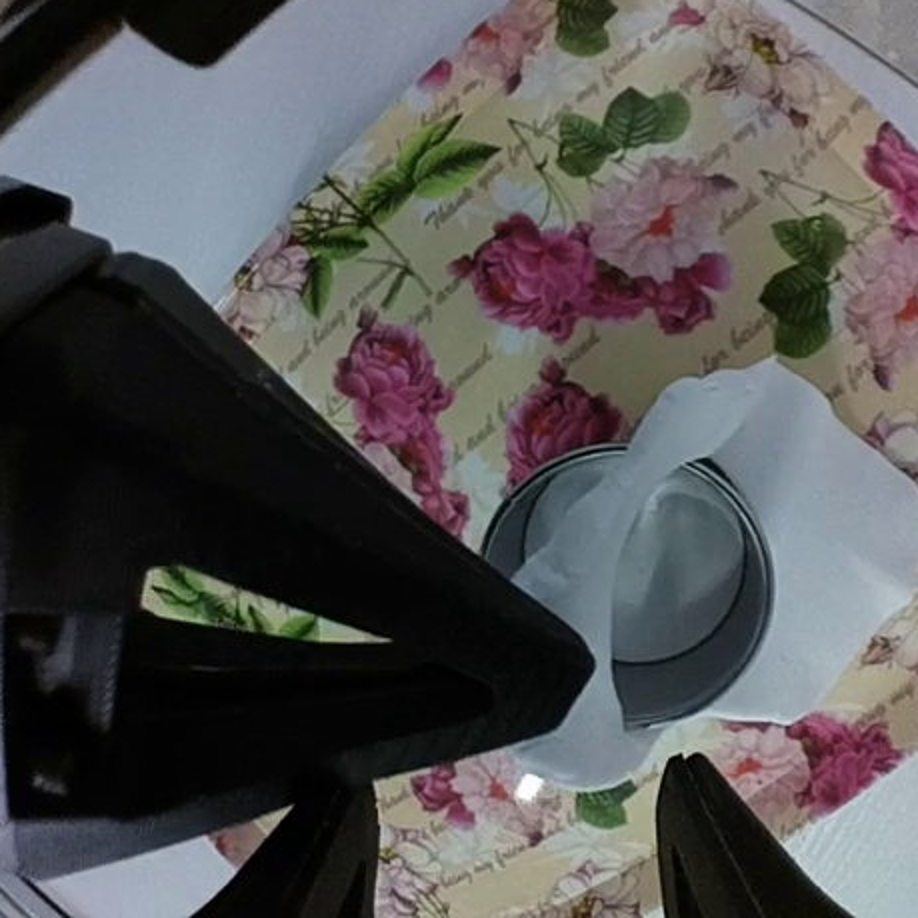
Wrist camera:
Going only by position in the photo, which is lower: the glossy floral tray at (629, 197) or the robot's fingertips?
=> the robot's fingertips
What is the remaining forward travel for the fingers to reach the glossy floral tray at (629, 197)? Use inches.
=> 4.5 inches
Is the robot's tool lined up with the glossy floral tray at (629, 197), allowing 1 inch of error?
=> no
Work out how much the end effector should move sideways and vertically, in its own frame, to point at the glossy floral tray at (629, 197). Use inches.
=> 1.0 inches to the right, then 2.7 inches up
